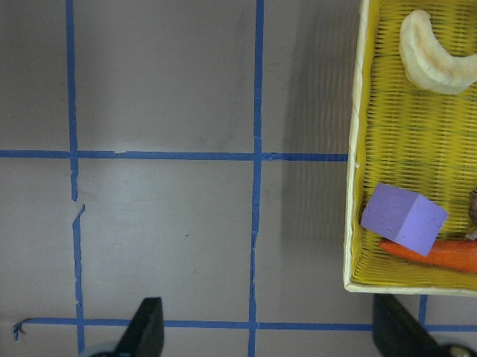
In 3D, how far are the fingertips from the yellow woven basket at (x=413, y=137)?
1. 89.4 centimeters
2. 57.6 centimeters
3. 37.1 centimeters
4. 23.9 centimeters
3
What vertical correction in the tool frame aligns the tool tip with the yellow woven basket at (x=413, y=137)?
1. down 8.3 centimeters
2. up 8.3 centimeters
2
